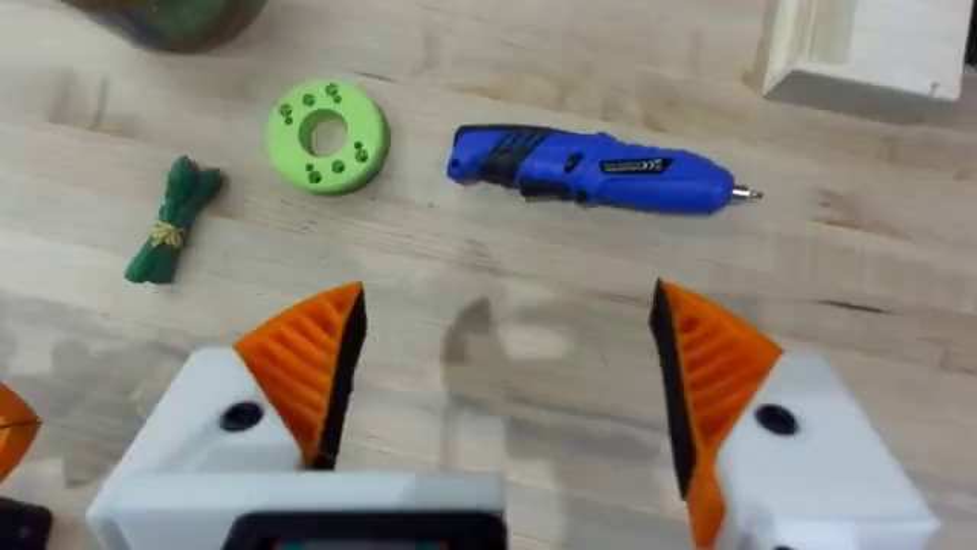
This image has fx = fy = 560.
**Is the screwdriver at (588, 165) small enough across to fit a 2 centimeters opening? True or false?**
false

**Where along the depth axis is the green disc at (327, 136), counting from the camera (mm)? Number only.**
438

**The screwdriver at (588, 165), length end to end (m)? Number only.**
0.206

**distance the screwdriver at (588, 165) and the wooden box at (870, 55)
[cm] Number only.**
20.7

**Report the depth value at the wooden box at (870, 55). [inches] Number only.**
15.0

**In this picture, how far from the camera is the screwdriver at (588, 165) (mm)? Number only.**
389

